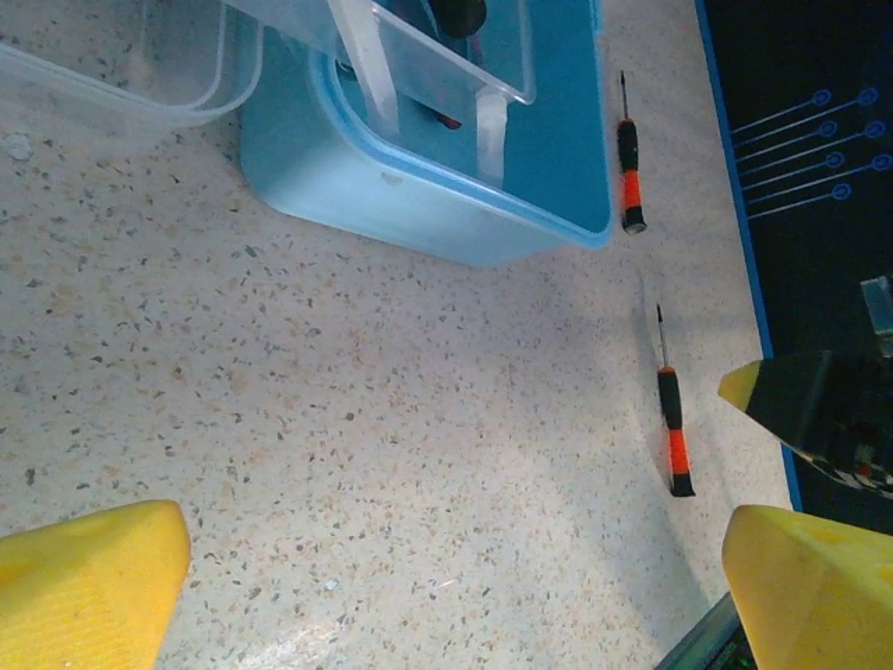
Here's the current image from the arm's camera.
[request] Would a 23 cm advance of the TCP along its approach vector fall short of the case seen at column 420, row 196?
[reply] nope
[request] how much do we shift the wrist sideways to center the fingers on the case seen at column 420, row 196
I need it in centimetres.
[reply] Best guess: 1.2 cm to the left.
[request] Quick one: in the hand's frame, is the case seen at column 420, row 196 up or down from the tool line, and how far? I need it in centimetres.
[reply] The gripper should go 3.0 cm up.
